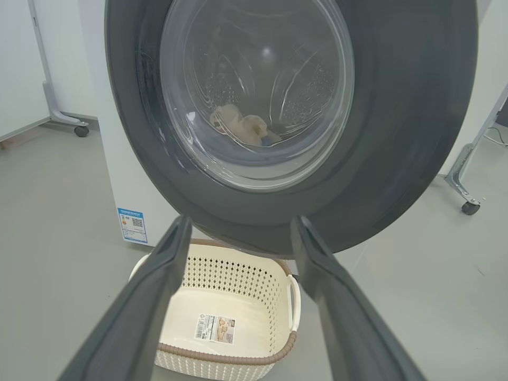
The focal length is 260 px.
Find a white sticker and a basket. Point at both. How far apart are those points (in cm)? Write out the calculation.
White sticker: at (216, 327), depth ≈ 54.9 cm
Basket: at (237, 286), depth ≈ 60.3 cm
Gap across the image ≈ 8.0 cm
Depth gap = 60.3 − 54.9 = 5.4 cm
Straight-line distance = √(gap across the image² + depth gap²) = √(8.0² + 5.4²) = 9.7 cm
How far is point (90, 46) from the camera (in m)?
0.419
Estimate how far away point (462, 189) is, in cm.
108.4
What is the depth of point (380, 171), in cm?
26.4
